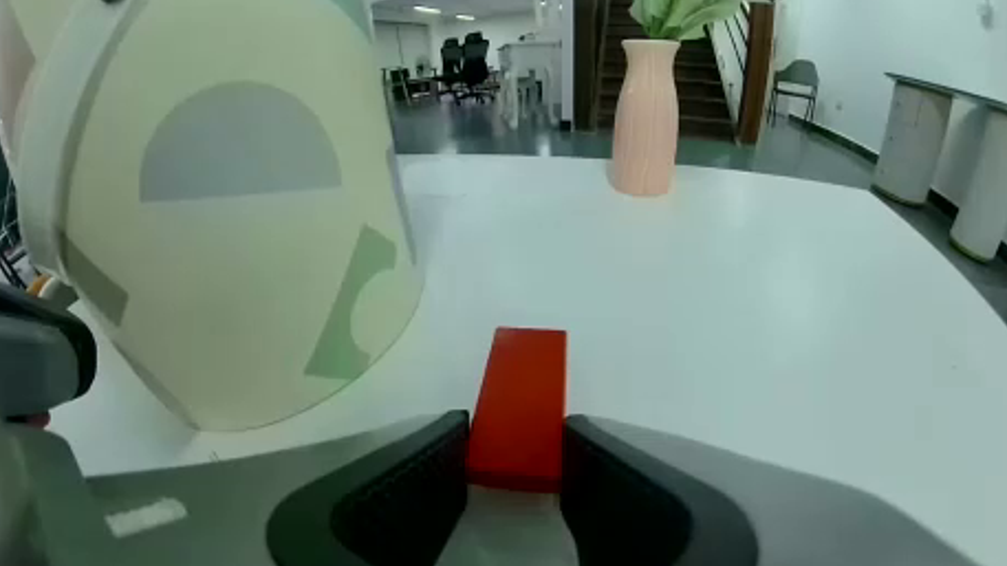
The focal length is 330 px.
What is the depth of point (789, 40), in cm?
245.1
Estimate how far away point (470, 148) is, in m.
2.379
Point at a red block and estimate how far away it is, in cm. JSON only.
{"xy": [523, 386], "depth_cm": 11.3}
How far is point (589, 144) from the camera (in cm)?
223.7
